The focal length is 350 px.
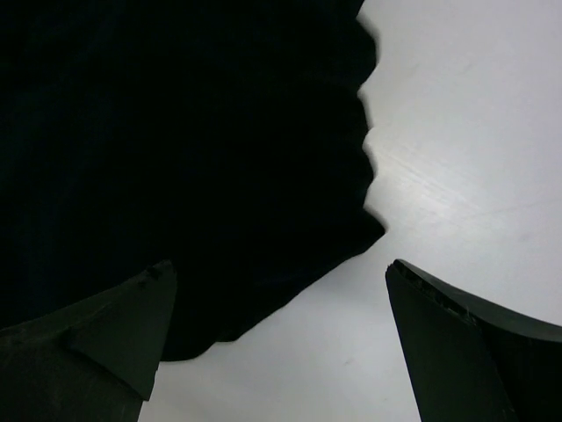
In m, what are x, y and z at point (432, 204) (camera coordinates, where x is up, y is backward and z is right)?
(0.006, -0.222, 0.095)

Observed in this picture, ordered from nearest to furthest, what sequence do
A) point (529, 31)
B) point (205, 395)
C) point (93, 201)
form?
1. point (529, 31)
2. point (93, 201)
3. point (205, 395)

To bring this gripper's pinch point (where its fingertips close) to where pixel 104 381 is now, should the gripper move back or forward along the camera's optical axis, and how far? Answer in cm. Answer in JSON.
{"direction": "back", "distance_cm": 5.9}

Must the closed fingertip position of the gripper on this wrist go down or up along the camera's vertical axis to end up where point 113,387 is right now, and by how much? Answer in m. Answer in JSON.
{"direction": "down", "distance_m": 0.024}

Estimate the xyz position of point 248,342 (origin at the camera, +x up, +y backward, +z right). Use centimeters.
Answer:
(-9.4, -25.6, -2.6)

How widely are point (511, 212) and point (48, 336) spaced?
0.243 m

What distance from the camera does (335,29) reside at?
203 millimetres

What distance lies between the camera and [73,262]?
24.1 centimetres

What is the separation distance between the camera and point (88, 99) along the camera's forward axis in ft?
0.741

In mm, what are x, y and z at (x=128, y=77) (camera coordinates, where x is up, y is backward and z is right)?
(86, -218, -97)

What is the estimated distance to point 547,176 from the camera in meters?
0.211

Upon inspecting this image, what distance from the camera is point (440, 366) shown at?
0.327 ft

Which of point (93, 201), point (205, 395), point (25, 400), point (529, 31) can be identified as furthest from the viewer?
point (205, 395)

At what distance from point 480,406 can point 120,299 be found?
97 millimetres

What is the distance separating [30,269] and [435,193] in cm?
28.3

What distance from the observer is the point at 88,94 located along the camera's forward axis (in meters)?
0.225

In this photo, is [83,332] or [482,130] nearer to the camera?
[83,332]

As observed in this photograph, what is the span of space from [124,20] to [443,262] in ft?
0.829

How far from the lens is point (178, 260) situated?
23.2cm

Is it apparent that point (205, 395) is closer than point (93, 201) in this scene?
No

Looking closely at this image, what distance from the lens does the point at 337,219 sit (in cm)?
22.4

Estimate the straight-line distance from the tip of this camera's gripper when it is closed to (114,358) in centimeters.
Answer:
7.1

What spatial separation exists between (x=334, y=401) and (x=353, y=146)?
7.27 inches

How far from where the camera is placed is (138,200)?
231 mm

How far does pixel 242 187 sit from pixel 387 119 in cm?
10.0

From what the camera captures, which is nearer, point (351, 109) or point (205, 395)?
point (351, 109)

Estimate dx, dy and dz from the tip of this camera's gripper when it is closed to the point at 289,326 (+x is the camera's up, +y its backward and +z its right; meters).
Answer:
(-0.057, -0.102, 0.006)
